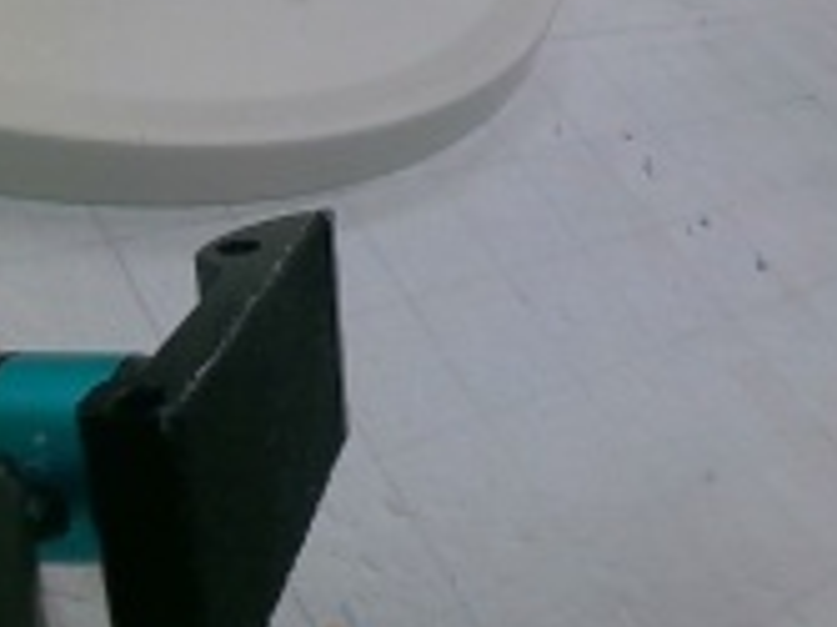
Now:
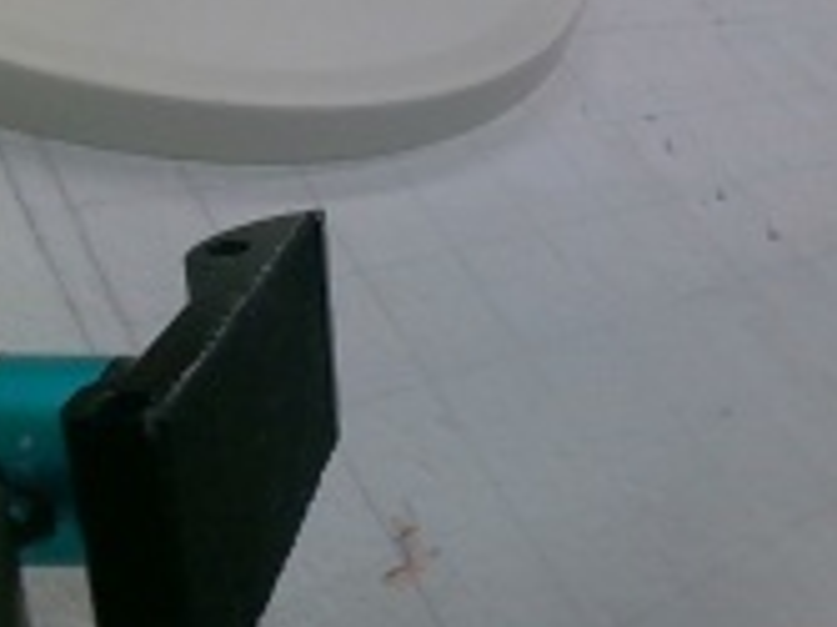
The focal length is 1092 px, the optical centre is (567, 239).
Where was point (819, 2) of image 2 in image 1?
out of view
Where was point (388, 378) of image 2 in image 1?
hidden
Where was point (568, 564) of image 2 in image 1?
out of view
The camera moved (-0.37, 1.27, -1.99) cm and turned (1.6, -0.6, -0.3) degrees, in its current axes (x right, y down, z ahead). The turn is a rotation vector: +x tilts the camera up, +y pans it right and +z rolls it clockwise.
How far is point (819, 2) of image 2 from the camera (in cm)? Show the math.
Same point in image 1: out of view, so can't triangulate
Depth by eye: about 33.9 cm
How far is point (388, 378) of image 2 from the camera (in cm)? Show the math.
Same point in image 1: hidden, so can't triangulate
Depth by eye: about 17.0 cm
